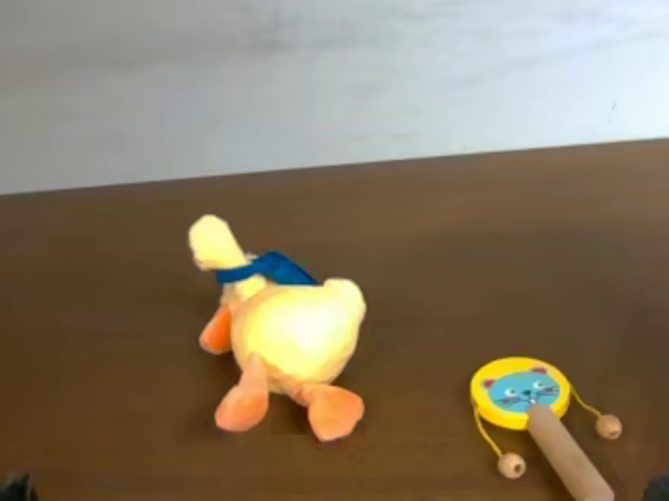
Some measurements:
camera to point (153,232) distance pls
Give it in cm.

approx. 57.0 cm

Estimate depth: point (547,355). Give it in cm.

approx. 35.8 cm

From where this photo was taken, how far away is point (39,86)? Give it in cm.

approx. 64.4 cm

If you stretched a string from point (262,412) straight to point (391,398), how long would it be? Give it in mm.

approx. 78 mm

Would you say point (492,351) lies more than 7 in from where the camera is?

yes

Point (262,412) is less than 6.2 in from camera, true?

no

